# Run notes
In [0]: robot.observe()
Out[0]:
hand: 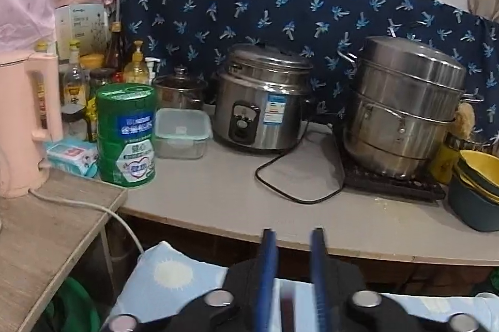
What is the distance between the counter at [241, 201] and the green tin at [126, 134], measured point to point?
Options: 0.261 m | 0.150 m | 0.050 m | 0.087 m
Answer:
0.261 m
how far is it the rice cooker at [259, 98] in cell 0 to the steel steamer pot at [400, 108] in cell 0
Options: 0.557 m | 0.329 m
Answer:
0.329 m
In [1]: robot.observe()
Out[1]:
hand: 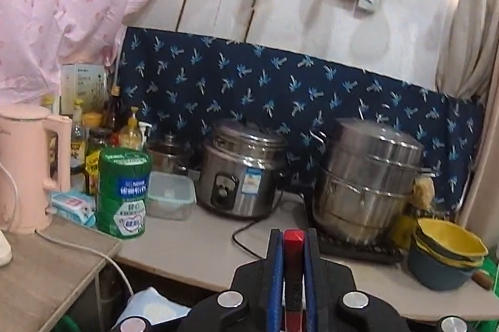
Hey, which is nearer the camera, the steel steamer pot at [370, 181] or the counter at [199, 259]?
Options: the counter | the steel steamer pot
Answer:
the counter
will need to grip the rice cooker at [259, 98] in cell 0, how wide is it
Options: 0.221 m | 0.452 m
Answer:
0.221 m
